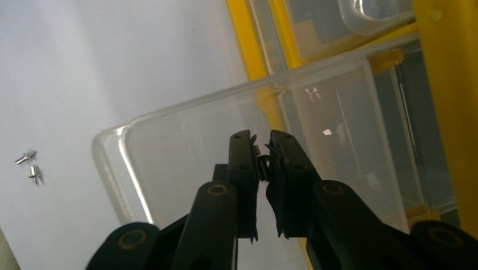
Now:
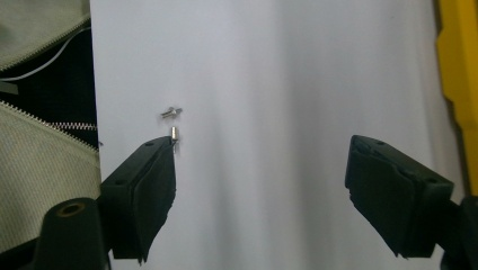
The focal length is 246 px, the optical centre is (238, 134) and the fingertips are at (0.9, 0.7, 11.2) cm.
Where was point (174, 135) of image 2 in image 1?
[33, 172]
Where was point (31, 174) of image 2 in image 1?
out of view
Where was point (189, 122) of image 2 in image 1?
[45, 158]
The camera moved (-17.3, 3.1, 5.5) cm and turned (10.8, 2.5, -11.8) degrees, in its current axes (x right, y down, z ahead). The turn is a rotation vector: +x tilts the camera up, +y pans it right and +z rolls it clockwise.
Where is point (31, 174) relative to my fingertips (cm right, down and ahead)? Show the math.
In image 1: out of view, so can't triangulate
Depth ≈ 17.5 cm
Right of the camera ≈ -14.9 cm
Down from the camera ≈ 2.9 cm
Offset = (right, down, depth) - fingertips = (-14.9, 2.9, 17.5) - (0.9, 0.7, 11.2) = (-15.8, 2.2, 6.3) cm
Would closing now pinch that exact spot? no
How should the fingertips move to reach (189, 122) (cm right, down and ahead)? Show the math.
In image 1: (45, 158)
Lens distortion: small
With the camera's turn undone = (45, 158) rotated by (-10.8, -2.5, 11.8) degrees = (17, 163)
Shift in x = 17 - 189 = -172 px
Pixels from centre = 17 - 238 = -221 px
Depth = (focal length × move right - pixels from centre × move ahead) / shift = (246 × (-17.3) - (-221) × 5.5) / (-172) = (-4255.8 - (-1215.5)) / (-172) = -3040.3 / (-172) = 17.7 cm
Right of the camera = (x - centre x) × depth / focal length = (189 - 238) × 17.7 / 246 = -3.5 cm
Down from the camera = (y - centre y) × depth / focal length = (122 - 134) × 17.7 / 246 = -0.9 cm
Offset = (right, down, depth) - fingertips = (-3.5, -0.9, 17.7) - (0.9, 0.7, 11.2) = (-4.4, -1.6, 6.5) cm
Would closing now pinch that exact spot? no
